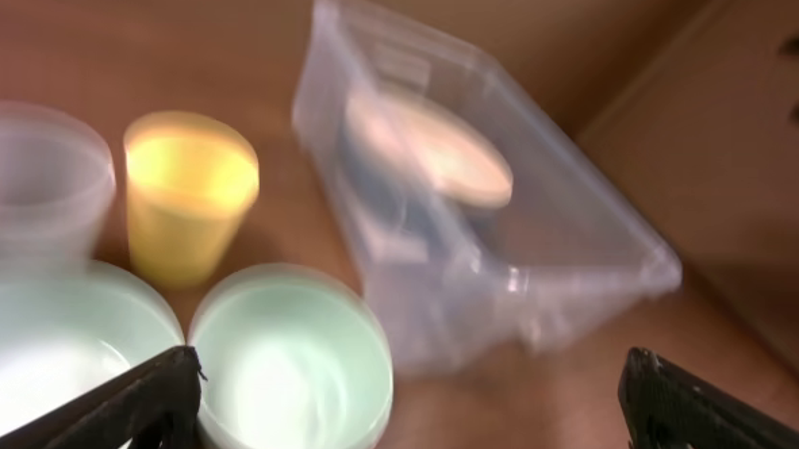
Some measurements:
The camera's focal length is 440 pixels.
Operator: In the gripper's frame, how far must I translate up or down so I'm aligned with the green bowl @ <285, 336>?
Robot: Move the gripper 0.136 m down.
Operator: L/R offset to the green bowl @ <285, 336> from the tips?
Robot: Maybe 0.087 m left.
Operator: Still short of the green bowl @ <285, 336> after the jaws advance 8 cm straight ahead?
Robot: Yep
